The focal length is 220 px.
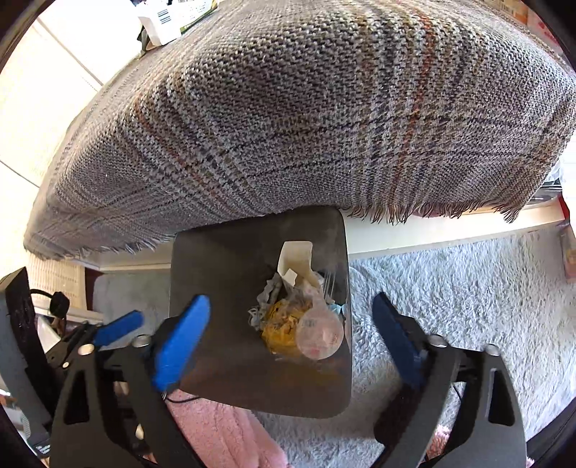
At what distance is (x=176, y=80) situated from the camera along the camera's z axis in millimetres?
64

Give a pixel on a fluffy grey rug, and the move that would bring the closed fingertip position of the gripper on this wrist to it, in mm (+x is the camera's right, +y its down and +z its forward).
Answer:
[468, 288], offset (342, 61, 179)

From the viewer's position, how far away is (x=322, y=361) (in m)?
0.16

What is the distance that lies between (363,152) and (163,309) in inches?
22.57

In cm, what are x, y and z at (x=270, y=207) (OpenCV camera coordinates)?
(-1.3, -2.3, 17.1)

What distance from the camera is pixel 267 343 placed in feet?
0.56

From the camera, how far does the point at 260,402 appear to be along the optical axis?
154mm

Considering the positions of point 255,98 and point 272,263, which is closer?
point 255,98

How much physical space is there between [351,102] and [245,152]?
0.189ft

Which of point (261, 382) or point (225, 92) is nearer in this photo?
point (225, 92)

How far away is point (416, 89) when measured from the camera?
0.204ft

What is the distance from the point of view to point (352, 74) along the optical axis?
61 millimetres

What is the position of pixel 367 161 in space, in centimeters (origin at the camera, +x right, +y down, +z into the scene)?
(4.4, -4.2, 11.1)

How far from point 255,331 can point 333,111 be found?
0.17 m

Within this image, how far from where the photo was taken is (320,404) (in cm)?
14.1

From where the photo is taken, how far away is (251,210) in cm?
17.5

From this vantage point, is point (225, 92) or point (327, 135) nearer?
point (225, 92)

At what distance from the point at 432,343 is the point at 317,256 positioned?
0.413 ft
